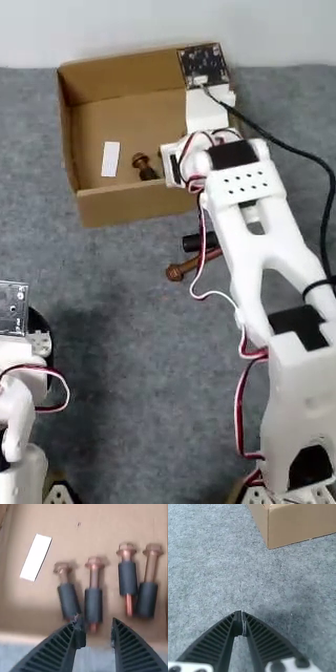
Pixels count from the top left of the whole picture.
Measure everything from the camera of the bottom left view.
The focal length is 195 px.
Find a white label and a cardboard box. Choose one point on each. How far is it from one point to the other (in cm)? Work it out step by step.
White label: at (36, 557), depth ≈ 21.4 cm
Cardboard box: at (89, 513), depth ≈ 22.5 cm
Gap in the image plane ≈ 7.8 cm
Depth gap = 22.5 − 21.4 = 1.1 cm
Straight-line distance = √(gap in the image plane² + depth gap²) = √(7.8² + 1.1²) = 7.9 cm
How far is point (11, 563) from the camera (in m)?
0.214
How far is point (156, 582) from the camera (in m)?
0.207
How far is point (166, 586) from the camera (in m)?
0.207
